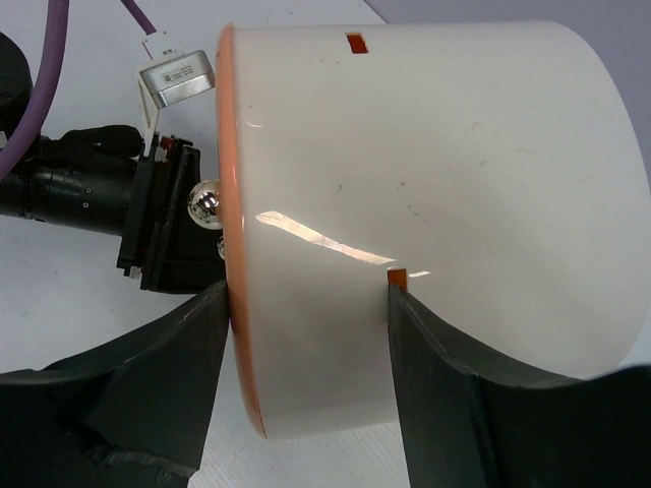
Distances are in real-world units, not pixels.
[INFO] Euclidean distance pixel (135, 125) to pixel (60, 219): 8.2 inches
[INFO] estimated depth of pixel (293, 253): 5.2 inches
[INFO] range to pixel (368, 20): 18.5 inches
[INFO] pixel (324, 361) distance to camera: 5.6 inches
[INFO] pixel (333, 388) distance from pixel (368, 20): 18.0 inches
